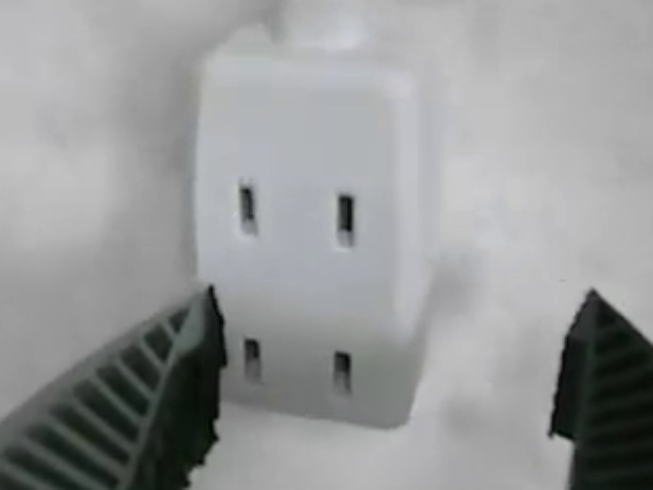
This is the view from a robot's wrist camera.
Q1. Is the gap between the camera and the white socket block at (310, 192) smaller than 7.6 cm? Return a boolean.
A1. False

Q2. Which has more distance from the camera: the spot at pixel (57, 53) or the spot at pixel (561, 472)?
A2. The spot at pixel (561, 472).

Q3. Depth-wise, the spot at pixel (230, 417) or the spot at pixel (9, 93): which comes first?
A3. The spot at pixel (9, 93).

